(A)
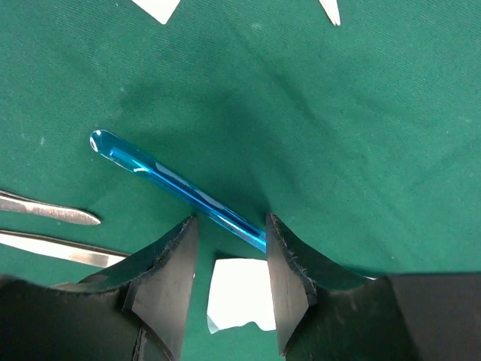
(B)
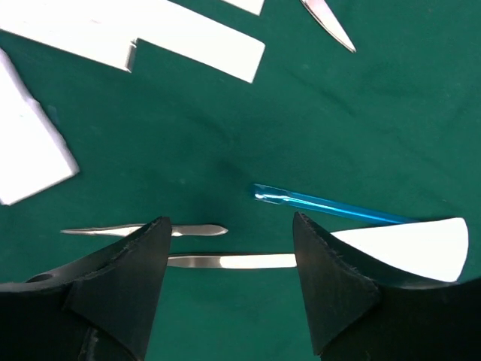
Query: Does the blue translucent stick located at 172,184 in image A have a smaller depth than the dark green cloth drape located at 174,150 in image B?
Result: Yes
